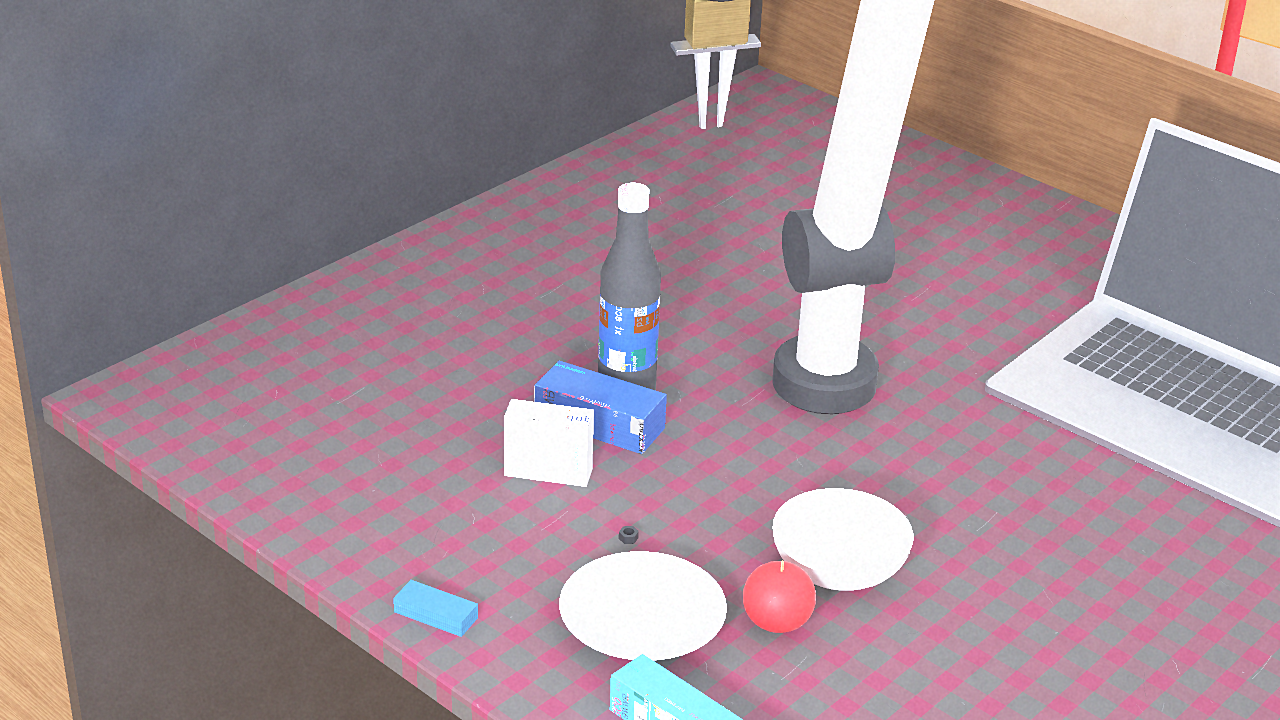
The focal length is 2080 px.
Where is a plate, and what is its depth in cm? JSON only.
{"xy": [642, 605], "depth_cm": 184.2}
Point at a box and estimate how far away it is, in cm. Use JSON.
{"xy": [610, 402], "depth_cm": 203.5}
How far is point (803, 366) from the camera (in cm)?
211.1
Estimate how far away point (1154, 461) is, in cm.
203.8
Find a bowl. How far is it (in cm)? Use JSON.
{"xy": [843, 537], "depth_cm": 193.0}
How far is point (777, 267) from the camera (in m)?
2.34
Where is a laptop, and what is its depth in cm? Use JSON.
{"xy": [1177, 327], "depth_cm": 223.2}
